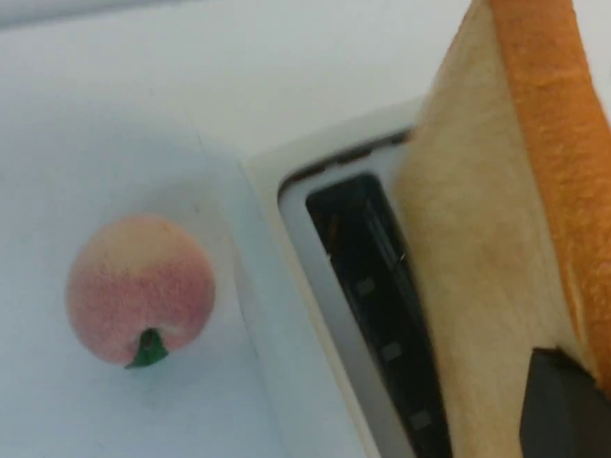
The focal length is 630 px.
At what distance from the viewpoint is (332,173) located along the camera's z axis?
0.266 meters

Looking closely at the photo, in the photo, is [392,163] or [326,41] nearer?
[392,163]

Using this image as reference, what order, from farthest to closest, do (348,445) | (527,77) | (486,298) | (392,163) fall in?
(392,163)
(348,445)
(486,298)
(527,77)

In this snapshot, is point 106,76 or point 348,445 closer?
point 348,445

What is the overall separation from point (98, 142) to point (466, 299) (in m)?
0.365

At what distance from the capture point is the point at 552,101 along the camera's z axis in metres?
0.109

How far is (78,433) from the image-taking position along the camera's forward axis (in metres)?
0.371

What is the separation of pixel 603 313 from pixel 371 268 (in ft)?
0.493

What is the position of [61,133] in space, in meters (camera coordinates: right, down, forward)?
(-0.171, -0.067, 0.460)

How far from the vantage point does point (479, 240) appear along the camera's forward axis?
14.1 cm

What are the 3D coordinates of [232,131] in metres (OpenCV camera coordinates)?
(-0.055, -0.073, 0.479)

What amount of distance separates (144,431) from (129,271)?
0.102 m

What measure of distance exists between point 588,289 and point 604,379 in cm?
1.4

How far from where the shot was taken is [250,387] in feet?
1.279

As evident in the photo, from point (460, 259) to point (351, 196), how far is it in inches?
4.21

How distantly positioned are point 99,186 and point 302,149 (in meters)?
0.221

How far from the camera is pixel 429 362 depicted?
23.0cm

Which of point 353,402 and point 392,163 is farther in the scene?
point 392,163

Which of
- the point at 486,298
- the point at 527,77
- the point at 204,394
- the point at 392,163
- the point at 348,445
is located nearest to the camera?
the point at 527,77

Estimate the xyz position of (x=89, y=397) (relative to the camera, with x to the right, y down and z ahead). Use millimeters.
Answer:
(-126, 99, 380)

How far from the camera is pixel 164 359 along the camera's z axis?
394 millimetres

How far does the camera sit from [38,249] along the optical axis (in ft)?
1.372

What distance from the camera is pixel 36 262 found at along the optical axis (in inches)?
16.30
